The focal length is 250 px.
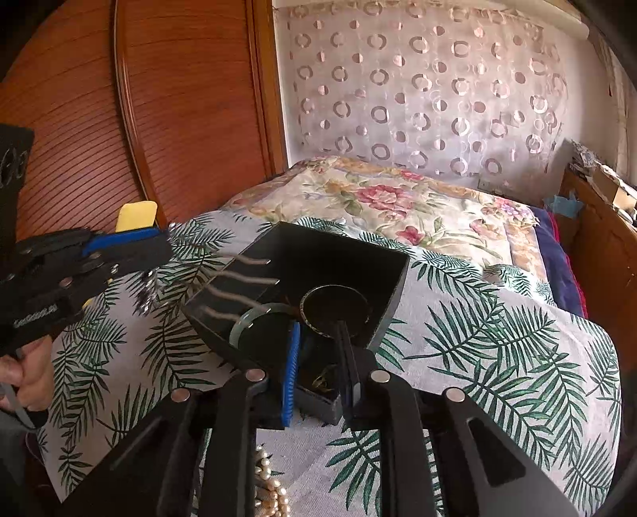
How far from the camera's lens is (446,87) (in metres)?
1.208

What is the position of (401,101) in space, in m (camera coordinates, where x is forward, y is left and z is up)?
(1.447, -0.632, 1.250)

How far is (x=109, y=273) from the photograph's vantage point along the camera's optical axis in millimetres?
92

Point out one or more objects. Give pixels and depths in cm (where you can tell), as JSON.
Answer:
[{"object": "palm-leaf sheet", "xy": [498, 358], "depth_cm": 15.5}, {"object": "dark bangle", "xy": [335, 310]}, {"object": "wooden wardrobe", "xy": [179, 119], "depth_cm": 70.3}, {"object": "box", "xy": [319, 255], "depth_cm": 22.2}, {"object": "pearl necklace", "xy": [271, 485]}, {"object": "pale green bangle", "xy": [255, 316]}]

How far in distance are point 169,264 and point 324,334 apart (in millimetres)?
245

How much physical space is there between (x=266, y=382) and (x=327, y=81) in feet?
7.126

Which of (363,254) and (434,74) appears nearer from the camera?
(363,254)

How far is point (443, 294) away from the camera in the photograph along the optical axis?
0.217 meters

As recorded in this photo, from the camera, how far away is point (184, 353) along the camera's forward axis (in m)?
0.191

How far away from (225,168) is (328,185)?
1.611 feet

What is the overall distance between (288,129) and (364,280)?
7.393ft

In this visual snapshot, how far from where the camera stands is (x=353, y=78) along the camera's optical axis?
1.480 meters

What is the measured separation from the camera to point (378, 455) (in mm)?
121

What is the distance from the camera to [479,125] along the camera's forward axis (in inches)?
49.72

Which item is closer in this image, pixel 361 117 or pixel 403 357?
pixel 403 357

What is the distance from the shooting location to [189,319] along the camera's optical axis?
0.158 metres

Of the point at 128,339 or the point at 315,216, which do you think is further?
the point at 315,216

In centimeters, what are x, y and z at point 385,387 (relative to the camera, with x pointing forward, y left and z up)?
(7.1, -2.2, -3.9)
